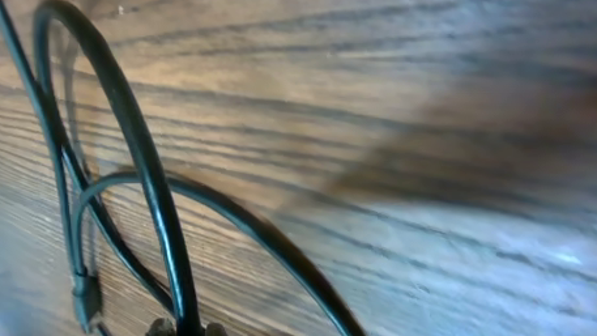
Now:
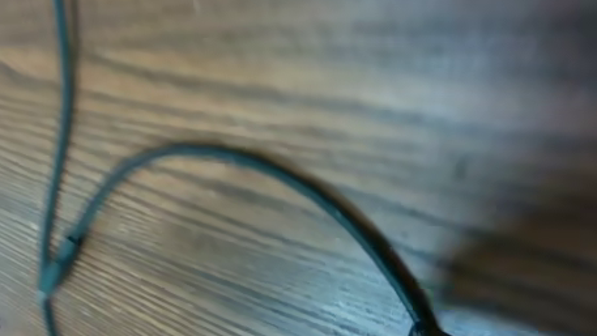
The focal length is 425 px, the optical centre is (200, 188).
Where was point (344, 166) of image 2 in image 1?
[283, 165]
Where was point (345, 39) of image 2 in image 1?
[259, 38]
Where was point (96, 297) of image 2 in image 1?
[109, 280]
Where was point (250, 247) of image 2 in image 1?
[219, 240]
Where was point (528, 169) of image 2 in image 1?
[455, 166]
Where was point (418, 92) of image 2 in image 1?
[337, 89]
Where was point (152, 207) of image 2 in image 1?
[132, 203]
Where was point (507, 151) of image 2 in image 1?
[432, 148]
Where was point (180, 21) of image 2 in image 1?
[112, 27]
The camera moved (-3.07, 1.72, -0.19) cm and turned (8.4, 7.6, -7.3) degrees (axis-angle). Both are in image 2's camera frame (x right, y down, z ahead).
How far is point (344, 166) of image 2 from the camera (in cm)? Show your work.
Same point in image 1: (283, 165)
Lens distortion: small
With the camera's turn undone = (283, 165) rotated by (-8.4, -7.6, 7.3) degrees = (224, 234)
Disparity in x = 224 - 344 = -120 px
Pixels from centre = 224 - 200 = 24 px
Depth = (focal length · move right - pixels from centre · move ahead) / disparity = (425 · (-3.07) - 24 · (-0.19)) / (-120) = (-1304.75 - (-4.56)) / (-120) = -1300.19 / (-120) = 10.8 cm
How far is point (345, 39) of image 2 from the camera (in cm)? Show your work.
Same point in image 1: (259, 38)
Lens distortion: small
With the camera's turn undone = (259, 38) rotated by (-8.4, -7.6, 7.3) degrees = (215, 111)
Disparity in x = 215 - 345 = -130 px
Pixels from centre = 215 - 200 = 15 px
Depth = (focal length · move right - pixels from centre · move ahead) / disparity = (425 · (-3.07) - 15 · (-0.19)) / (-130) = (-1304.75 - (-2.85)) / (-130) = -1301.9 / (-130) = 10.0 cm
